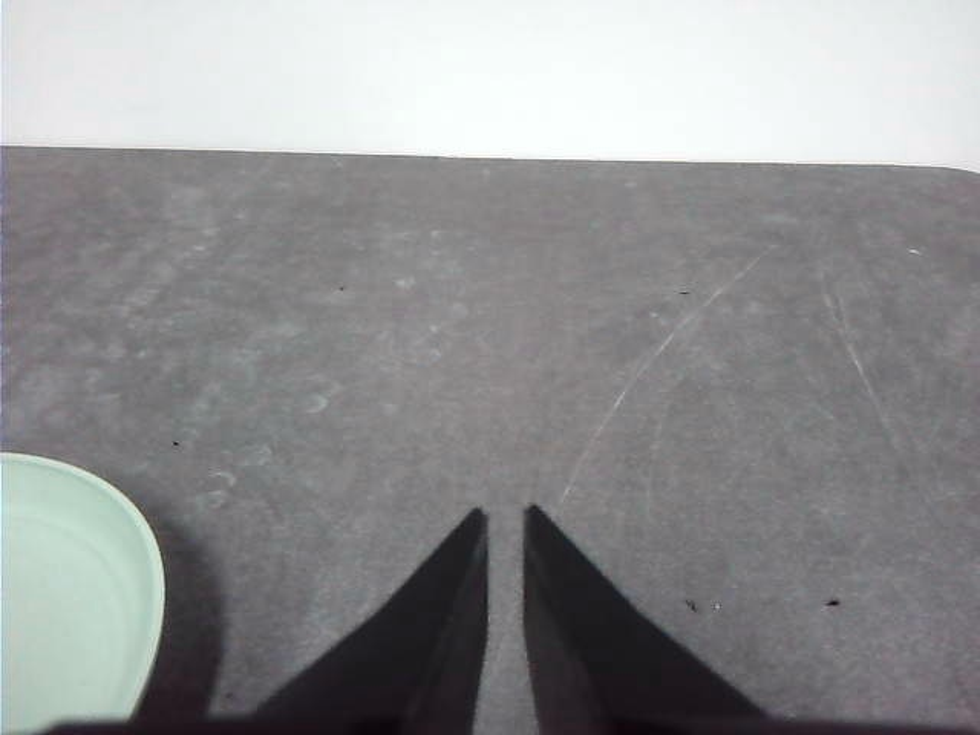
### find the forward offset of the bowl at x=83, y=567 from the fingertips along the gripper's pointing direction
around 0.10 metres

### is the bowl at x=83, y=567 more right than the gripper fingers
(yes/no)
no

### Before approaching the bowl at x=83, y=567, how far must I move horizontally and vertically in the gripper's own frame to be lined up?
left by 0.15 metres, down by 0.08 metres

